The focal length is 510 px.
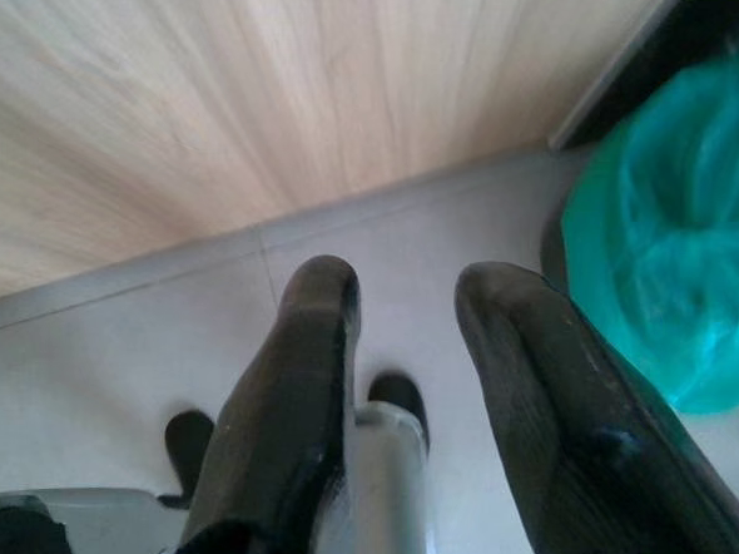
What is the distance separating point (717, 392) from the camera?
38.9cm

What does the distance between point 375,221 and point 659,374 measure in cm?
36.5

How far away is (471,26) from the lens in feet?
1.165

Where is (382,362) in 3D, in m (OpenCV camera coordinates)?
(0.016, 0.105, 0.630)

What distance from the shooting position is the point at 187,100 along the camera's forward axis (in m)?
0.362

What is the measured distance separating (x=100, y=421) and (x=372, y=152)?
483 millimetres

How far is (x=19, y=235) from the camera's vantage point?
0.513 metres

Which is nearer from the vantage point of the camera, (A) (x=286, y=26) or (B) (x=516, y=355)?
(B) (x=516, y=355)

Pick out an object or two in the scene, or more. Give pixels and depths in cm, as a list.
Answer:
- teal plastic bag (666, 245): 38.5 cm

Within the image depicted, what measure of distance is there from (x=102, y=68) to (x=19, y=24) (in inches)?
1.92

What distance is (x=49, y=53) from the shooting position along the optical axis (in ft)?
0.949

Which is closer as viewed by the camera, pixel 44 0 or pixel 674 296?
pixel 44 0

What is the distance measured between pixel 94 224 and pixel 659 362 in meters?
0.550

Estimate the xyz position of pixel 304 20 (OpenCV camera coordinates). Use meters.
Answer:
(-0.040, -0.158, 0.311)

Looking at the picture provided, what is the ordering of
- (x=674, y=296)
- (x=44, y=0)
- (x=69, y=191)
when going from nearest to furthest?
(x=44, y=0) < (x=674, y=296) < (x=69, y=191)

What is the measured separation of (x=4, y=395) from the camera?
2.148ft

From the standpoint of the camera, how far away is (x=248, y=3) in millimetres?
286

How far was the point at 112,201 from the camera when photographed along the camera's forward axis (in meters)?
0.486
